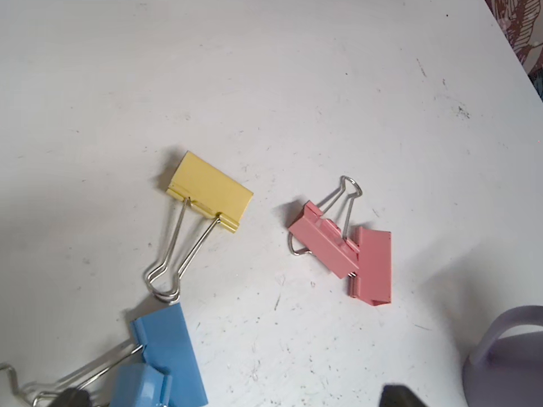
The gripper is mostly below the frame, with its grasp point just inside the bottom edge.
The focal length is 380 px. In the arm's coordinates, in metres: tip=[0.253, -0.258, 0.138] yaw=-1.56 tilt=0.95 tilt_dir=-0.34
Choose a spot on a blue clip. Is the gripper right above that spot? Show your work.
Blue clip: at (159, 330)
Going straight down, the gripper lands at: (146, 381)
Gap right in the picture ≈ 0.008 m
Gap up in the picture ≈ 0.022 m
Picture right, in the arm's axes = (cos(yaw), sin(yaw)) = (cos(-1.56), sin(-1.56)) = (0.011, -1.000)
Picture up, in the arm's axes = (-sin(yaw), cos(yaw)) = (1.000, 0.011)
Move = gap right × picture right + gap up × picture up = 0.008 × (0.011, -1.000) + 0.022 × (1.000, 0.011) = (0.022, -0.008) m
Target = tip + move = (0.253, -0.258) + (0.022, -0.008) = (0.275, -0.266) m
Distance to move = √(0.022² + (-0.008)²) = 0.023 m
Lined up (within 0.02 m)? 0.023 ≥ 0.02, so no
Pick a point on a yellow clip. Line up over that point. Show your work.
Yellow clip: at (200, 183)
Going straight down, the gripper lands at: (146, 381)
Gap right in the picture ≈ 0.027 m
Gap up in the picture ≈ 0.104 m
Picture right, in the arm's axes = (cos(yaw), sin(yaw)) = (cos(-1.56), sin(-1.56)) = (0.011, -1.000)
Picture up, in the arm's axes = (-sin(yaw), cos(yaw)) = (1.000, 0.011)
Move = gap right × picture right + gap up × picture up = 0.027 × (0.011, -1.000) + 0.104 × (1.000, 0.011) = (0.104, -0.026) m
Target = tip + move = (0.253, -0.258) + (0.104, -0.026) = (0.357, -0.284) m
Distance to move = √(0.104² + (-0.026)²) = 0.107 m
Lined up before the move (within 0.02 m)? 0.107 ≥ 0.02, so no
